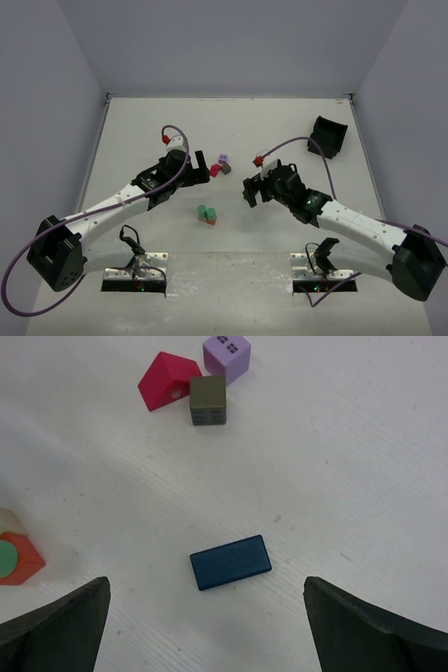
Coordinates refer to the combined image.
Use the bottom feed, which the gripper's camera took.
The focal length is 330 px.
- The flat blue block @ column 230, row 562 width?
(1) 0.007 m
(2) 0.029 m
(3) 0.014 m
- (2)
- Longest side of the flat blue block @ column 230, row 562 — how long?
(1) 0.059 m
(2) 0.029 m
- (1)
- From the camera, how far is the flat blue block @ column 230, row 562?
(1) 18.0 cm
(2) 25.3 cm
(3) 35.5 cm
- (2)
